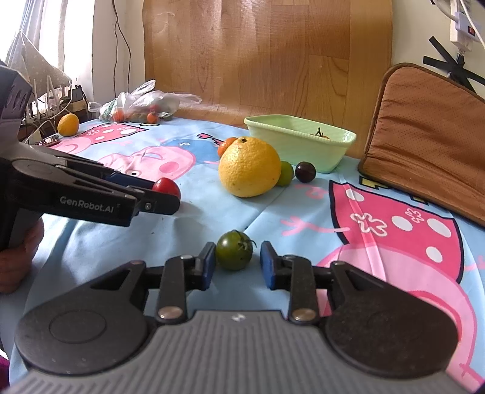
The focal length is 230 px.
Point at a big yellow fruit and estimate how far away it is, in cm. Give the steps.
Position in the image: (250, 166)
Edge pixels: (234, 195), (265, 142)
Apparent span = √((265 − 234)² + (195 − 142)²) = 61 px
Actual span ≈ 6.1 cm
Distance = focal length × actual span ÷ apparent span = 230 × 6.1 ÷ 61 = 23.0 cm
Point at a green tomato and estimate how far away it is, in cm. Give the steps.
Position in the image: (235, 245)
Edge pixels: (227, 269), (241, 232)
Apparent span = √((241 − 227)² + (269 − 232)²) = 40 px
Actual span ≈ 2.5 cm
Distance = focal length × actual span ÷ apparent span = 230 × 2.5 ÷ 40 = 14.4 cm
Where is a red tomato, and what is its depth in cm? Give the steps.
Position in the image: (164, 185)
Edge pixels: (155, 182), (180, 191)
Apparent span = √((180 − 155)² + (191 − 182)²) = 27 px
Actual span ≈ 2.5 cm
Distance = focal length × actual span ÷ apparent span = 230 × 2.5 ÷ 27 = 21.3 cm
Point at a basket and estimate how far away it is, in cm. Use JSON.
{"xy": [288, 134], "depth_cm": 29.7}
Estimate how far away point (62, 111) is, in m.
0.589
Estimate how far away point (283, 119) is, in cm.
44.3
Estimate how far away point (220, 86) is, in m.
0.553
